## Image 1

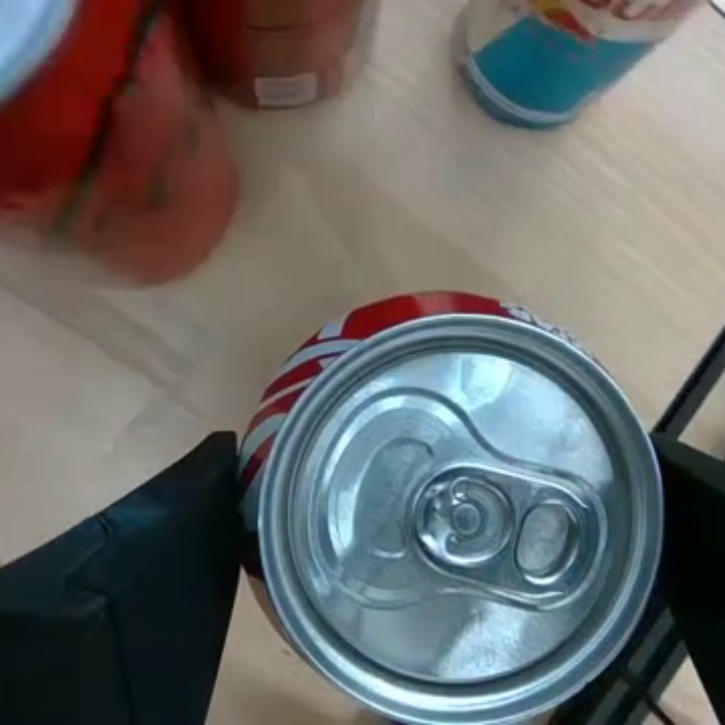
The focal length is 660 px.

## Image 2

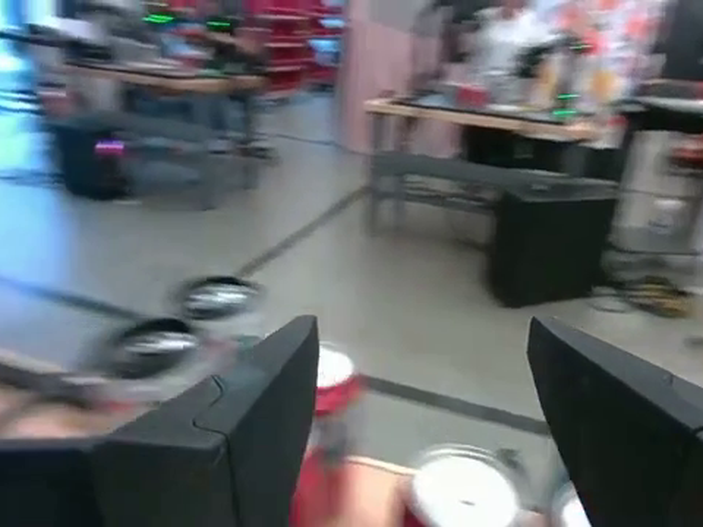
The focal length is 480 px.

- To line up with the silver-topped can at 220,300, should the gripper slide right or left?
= left
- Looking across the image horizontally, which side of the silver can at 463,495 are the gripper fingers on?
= left
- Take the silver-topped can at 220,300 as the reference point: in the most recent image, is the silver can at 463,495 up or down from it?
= down
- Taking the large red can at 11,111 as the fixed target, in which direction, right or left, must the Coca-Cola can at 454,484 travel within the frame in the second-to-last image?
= left
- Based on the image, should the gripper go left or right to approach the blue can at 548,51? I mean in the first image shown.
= right
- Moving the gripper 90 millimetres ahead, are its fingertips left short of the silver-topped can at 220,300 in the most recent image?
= Yep
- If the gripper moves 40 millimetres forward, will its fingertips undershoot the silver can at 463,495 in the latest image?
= Yep
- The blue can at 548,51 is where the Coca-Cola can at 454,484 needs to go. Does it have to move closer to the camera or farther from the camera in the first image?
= farther
